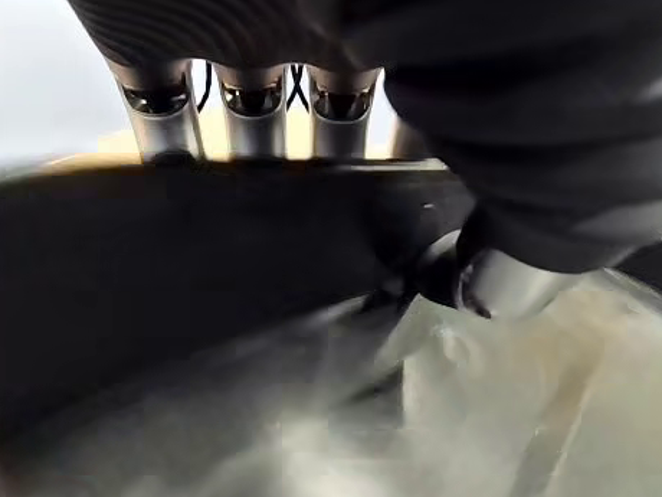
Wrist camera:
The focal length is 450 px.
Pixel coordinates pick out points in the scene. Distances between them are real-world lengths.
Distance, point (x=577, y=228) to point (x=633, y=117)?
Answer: Point (x=633, y=117) lies at a distance from point (x=577, y=228) of about 1.8 centimeters.
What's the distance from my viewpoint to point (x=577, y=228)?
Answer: In this image, the depth of point (x=577, y=228) is roughly 7.2 centimeters.
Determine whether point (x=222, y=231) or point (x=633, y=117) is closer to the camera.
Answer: Of point (x=222, y=231) and point (x=633, y=117), the one in front from the camera's view is point (x=633, y=117).
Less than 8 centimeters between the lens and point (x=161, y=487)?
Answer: No.
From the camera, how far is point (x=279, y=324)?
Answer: As far as I can tell, point (x=279, y=324) is 15.1 centimeters from the camera.
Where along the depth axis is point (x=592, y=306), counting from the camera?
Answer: The depth of point (x=592, y=306) is 21.2 centimeters.
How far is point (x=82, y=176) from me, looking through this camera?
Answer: Along the camera's viewing axis, point (x=82, y=176) is 13.9 centimeters out.
